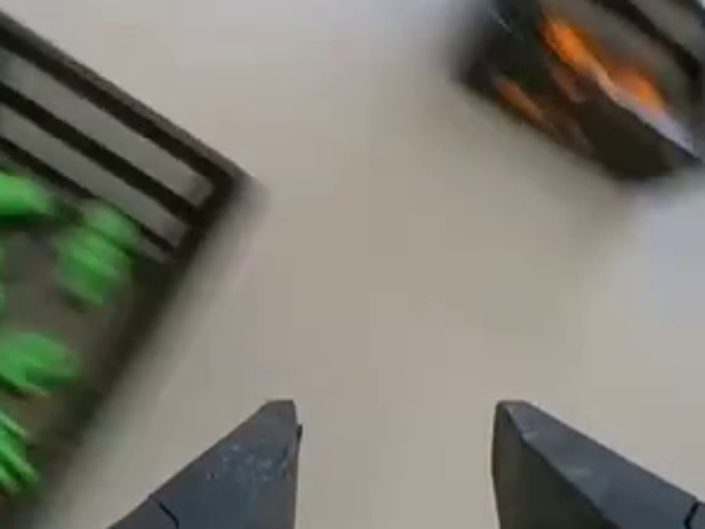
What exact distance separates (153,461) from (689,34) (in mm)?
373

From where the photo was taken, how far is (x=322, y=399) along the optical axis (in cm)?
29.7

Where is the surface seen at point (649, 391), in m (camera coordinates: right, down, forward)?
(0.136, 0.059, 0.362)

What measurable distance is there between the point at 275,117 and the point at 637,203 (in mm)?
201

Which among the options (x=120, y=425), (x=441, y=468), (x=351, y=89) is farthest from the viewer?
(x=351, y=89)

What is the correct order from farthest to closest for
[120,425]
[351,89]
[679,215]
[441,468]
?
[679,215] → [351,89] → [441,468] → [120,425]

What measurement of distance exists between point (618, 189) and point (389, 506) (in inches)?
8.57

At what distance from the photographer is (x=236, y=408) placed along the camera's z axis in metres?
0.282

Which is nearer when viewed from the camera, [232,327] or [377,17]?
[232,327]

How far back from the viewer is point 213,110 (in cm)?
32.3

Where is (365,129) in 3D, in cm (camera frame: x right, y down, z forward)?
(0.5, -6.0, 35.4)

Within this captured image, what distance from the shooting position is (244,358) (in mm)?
289

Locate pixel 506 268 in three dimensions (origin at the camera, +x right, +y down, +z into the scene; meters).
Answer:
(0.069, 0.002, 0.357)

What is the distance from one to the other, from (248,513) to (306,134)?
0.279 meters

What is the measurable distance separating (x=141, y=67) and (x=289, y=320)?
4.74 inches

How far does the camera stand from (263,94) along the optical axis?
0.338 meters

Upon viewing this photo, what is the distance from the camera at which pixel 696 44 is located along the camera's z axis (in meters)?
0.448

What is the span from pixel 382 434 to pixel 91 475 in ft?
0.367

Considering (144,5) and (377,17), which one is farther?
(377,17)

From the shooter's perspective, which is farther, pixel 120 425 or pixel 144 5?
pixel 144 5

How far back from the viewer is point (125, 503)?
0.822 ft

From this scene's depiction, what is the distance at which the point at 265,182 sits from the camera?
1.049 feet

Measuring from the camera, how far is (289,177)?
1.069 feet
